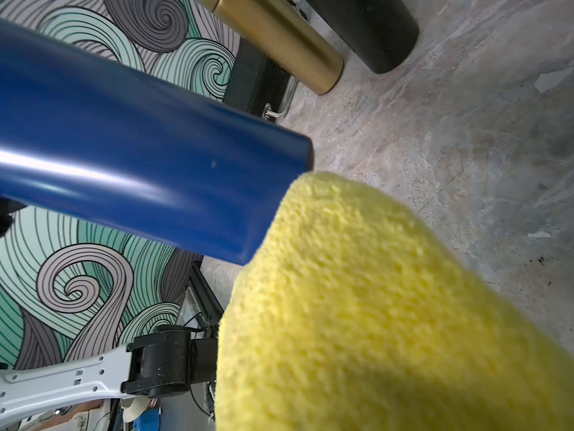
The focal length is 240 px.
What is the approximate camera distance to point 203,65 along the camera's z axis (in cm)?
60.2

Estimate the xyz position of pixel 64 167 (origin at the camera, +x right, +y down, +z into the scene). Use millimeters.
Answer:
(-75, -15, 79)

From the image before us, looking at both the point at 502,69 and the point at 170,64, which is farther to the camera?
the point at 170,64

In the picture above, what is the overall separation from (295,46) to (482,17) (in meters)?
0.205

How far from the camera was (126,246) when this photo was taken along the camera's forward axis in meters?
0.598

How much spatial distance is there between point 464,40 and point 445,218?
0.568 feet

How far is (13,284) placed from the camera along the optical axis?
49.6 centimetres

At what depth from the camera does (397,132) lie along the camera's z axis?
11.10 inches

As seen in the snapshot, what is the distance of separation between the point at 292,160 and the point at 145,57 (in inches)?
24.91

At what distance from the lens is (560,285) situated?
16.3 cm

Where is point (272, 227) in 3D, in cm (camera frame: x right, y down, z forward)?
(-0.4, 0.3, 6.3)

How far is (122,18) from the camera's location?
49.7cm

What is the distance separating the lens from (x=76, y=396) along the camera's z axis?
31.8 cm

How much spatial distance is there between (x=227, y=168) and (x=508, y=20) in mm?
299

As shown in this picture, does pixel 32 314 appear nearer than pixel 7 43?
No

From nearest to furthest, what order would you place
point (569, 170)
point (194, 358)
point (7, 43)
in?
point (7, 43) → point (569, 170) → point (194, 358)

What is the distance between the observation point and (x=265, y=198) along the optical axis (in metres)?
0.082

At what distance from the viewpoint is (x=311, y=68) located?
1.169ft

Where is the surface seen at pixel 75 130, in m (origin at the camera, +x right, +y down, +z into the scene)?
(-0.070, -0.026, 0.078)

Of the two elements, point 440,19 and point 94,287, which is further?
point 94,287

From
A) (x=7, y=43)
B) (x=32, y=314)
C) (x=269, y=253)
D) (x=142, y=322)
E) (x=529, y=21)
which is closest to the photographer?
(x=269, y=253)

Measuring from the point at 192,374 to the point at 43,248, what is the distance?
16.95 inches
